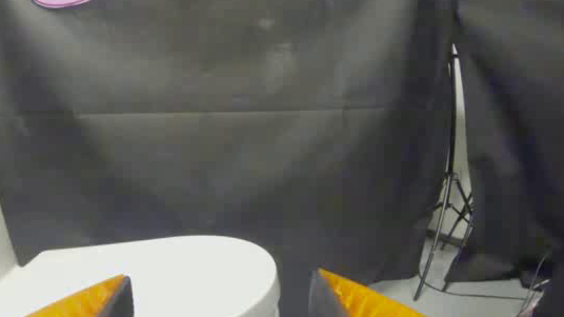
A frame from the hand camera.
Straight-line distance, the surface at 353,139 to the surface at 360,189?
Answer:
0.157 m
Straight-line distance, the surface at 149,44 to the surface at 343,184?
Answer:
0.645 m
Straight-line distance, the surface at 339,254 to the surface at 205,113?
Answer:
0.581 m
How far is the surface at 149,44 from where the picture was taken?
Answer:
0.765 m
Is the surface at 353,139 more than 0.7 m from where the picture was taken? Yes or no?
Answer:
Yes
